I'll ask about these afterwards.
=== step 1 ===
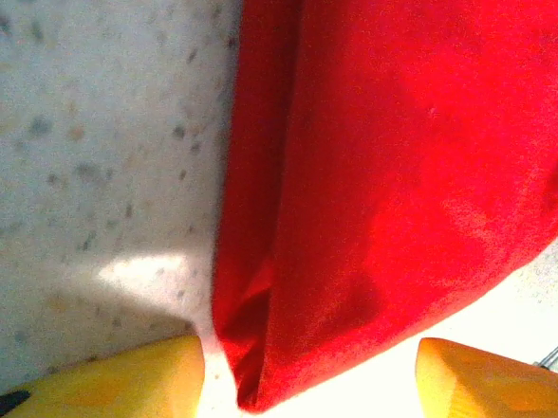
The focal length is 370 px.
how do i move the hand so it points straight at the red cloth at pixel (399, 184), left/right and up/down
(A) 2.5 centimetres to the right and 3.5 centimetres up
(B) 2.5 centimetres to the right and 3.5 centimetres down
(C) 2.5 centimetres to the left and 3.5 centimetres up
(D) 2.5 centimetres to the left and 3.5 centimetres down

A

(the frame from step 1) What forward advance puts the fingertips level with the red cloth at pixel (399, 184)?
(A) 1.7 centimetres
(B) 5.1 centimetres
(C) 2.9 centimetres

C

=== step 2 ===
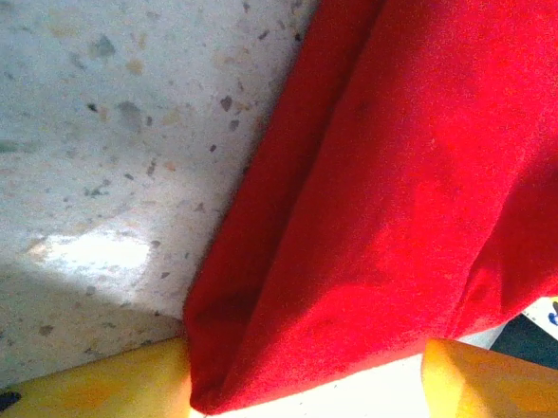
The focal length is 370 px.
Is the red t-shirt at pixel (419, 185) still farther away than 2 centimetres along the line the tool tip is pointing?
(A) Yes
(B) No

A

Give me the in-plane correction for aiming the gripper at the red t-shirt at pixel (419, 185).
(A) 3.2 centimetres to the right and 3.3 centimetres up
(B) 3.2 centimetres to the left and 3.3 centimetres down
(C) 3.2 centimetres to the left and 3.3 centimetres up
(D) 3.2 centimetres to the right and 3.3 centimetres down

A

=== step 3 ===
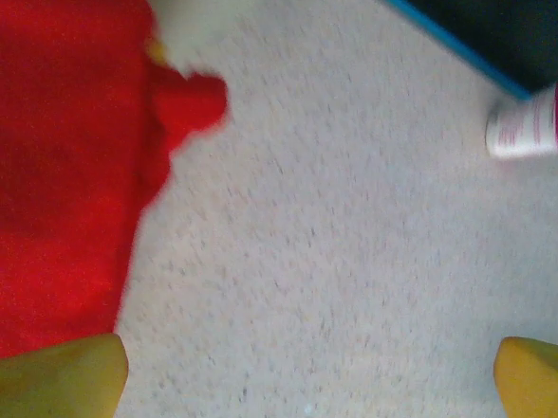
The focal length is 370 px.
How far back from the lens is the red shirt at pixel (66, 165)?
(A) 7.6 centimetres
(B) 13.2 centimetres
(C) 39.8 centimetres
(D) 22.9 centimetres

B

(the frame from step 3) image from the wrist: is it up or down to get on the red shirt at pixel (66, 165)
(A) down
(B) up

B

